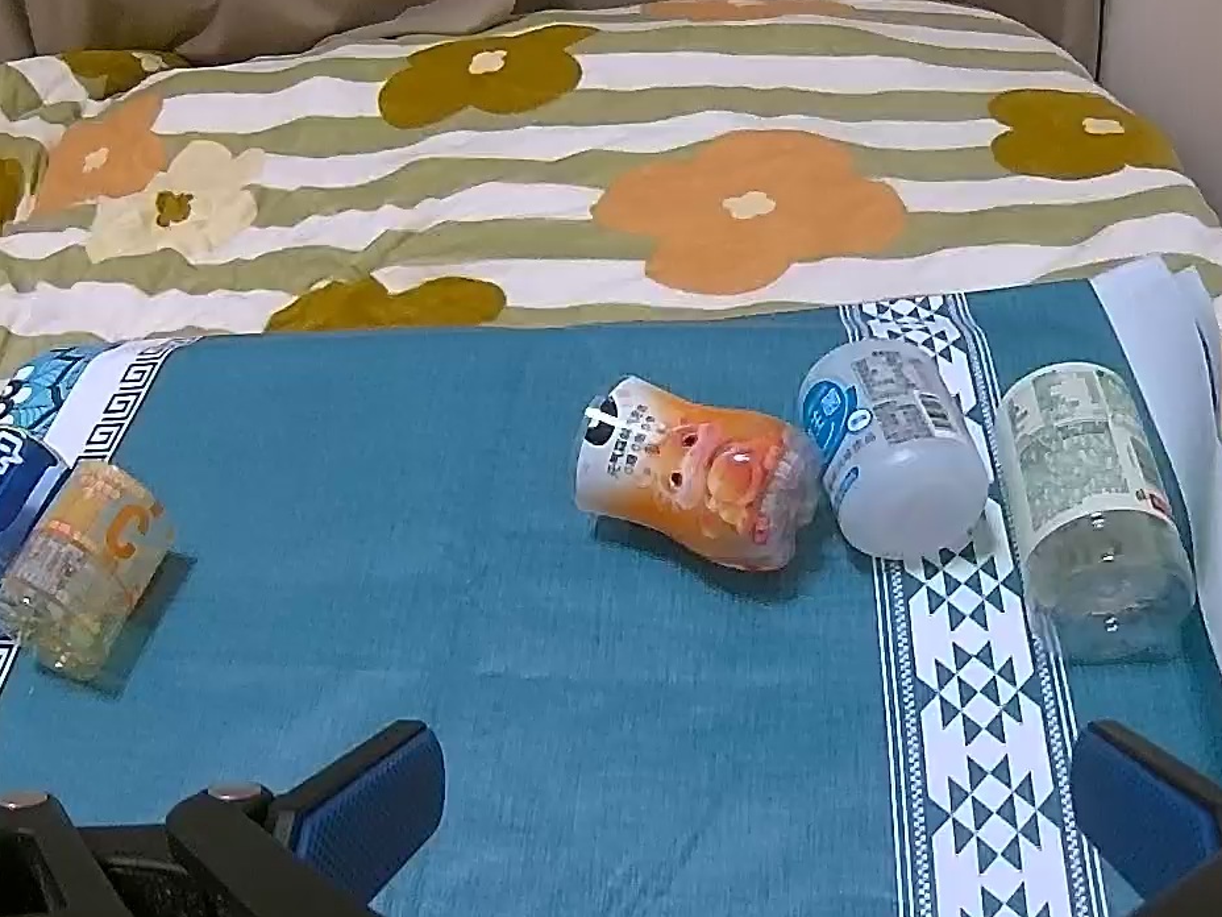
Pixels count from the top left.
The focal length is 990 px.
Prompt: need width of the orange cartoon cup near (723, 481)
Give it in centimetres. Tell me briefly.
Response: roughly 5.3 centimetres

Prompt: Compute the real length of the orange cartoon cup near (723, 481). Give it in centimetres. Tell me briefly.
Response: My estimate is 9.4 centimetres.

Prompt: Compute the norm of the vector from the teal cloth near (672, 743) to the orange cartoon cup near (723, 481). Give it in centimetres. Tell me briefly.
Response: Close to 9.7 centimetres.

